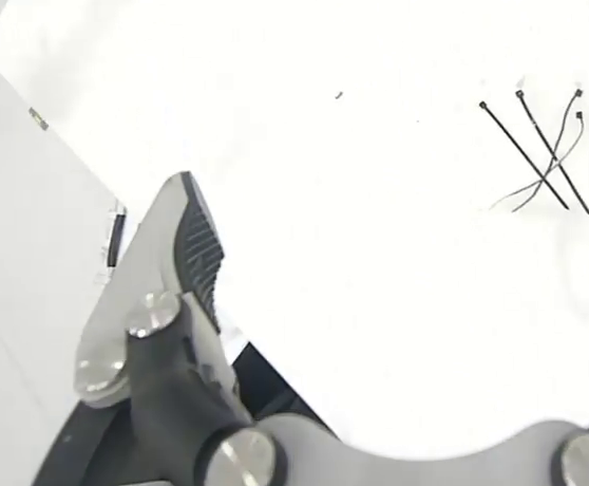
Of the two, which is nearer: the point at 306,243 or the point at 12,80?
the point at 306,243

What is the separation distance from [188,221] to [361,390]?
305mm

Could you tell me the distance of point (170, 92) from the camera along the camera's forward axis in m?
0.495

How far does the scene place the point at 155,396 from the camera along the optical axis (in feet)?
0.282

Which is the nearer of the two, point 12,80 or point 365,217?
point 365,217

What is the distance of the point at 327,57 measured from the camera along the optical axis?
0.389 meters

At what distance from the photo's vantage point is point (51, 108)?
0.590 meters

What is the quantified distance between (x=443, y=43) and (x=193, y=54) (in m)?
0.259

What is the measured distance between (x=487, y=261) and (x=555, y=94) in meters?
0.128

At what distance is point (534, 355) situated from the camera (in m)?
0.307

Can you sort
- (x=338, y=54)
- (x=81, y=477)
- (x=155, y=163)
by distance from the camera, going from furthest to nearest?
(x=155, y=163), (x=338, y=54), (x=81, y=477)

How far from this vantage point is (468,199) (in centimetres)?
32.5

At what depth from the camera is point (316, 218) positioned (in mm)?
403

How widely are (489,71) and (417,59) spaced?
60 mm

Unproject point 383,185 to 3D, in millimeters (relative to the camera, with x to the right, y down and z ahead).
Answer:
(71, -46, 365)

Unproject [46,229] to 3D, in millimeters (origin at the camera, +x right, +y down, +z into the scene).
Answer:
(-733, -77, 1776)

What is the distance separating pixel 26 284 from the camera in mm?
1827

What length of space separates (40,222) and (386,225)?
165.5 cm

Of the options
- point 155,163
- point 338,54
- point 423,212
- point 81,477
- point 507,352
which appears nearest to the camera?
point 81,477

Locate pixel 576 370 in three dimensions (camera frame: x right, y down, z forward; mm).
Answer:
(183, 84, 292)

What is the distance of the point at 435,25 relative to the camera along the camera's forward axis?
0.329m

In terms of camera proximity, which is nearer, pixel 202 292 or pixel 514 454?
pixel 514 454

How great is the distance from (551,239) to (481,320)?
2.98 inches
